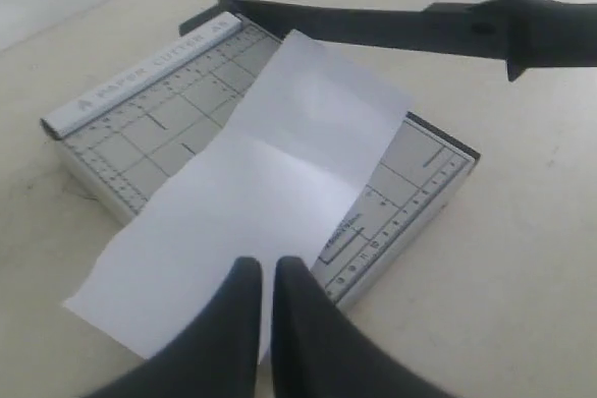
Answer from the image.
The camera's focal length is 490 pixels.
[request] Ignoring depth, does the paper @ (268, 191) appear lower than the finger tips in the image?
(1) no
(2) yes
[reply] 1
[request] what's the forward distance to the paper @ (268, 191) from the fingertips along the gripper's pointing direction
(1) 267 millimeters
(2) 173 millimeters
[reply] 2
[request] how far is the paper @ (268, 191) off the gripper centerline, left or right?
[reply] Right: 2 millimeters.
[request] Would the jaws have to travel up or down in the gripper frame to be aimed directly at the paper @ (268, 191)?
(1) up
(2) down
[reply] 2
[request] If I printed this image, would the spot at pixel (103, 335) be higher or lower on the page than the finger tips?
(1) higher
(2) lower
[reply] 2
